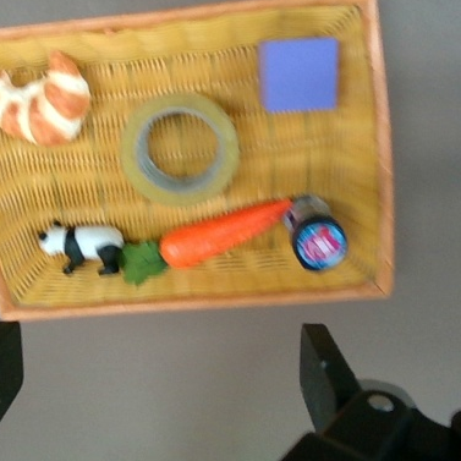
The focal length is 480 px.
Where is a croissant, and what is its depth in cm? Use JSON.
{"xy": [44, 111], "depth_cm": 44.4}
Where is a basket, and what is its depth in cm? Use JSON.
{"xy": [133, 58], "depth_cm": 47.3}
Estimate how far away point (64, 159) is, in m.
0.506
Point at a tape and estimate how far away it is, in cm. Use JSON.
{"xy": [164, 188], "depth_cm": 46.1}
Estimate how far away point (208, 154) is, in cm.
49.6
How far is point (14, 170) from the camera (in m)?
0.500
